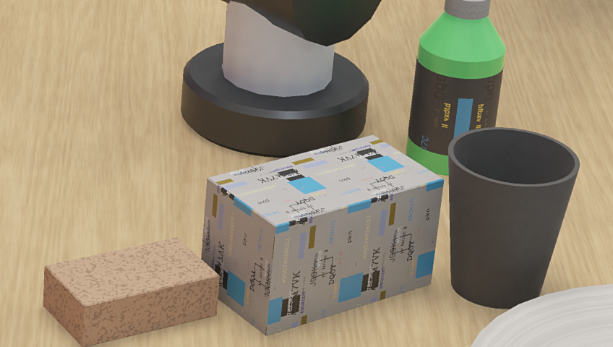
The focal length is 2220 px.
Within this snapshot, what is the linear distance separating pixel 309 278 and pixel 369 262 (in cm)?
4.6

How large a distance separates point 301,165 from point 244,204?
0.065m

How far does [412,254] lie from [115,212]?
0.657 feet

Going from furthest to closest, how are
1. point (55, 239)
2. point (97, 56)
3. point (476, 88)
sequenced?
point (97, 56) → point (476, 88) → point (55, 239)

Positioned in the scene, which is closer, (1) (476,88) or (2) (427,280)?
(2) (427,280)

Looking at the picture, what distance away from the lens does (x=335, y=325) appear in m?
1.311

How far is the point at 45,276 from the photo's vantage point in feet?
4.236

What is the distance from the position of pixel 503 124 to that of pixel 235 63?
0.205m

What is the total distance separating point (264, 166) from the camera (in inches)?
52.19

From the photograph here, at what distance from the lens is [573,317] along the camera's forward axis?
4.292ft

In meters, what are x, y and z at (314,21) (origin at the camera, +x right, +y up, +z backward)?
(0.005, 0.100, -1.465)

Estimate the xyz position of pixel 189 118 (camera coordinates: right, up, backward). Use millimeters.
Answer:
(-81, 38, -1526)

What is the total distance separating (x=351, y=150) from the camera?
1355mm

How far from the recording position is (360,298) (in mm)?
1330

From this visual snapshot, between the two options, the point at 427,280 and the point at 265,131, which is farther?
the point at 265,131

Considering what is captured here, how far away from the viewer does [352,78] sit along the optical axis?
5.072 feet

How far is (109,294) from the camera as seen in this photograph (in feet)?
4.151
